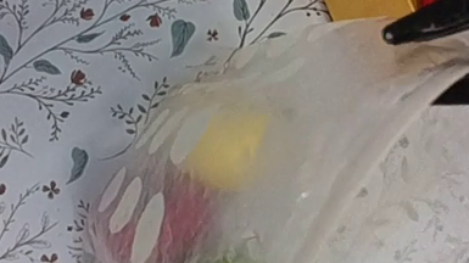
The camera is 0.315 metres above the table.
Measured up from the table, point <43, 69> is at 0.000 metres.
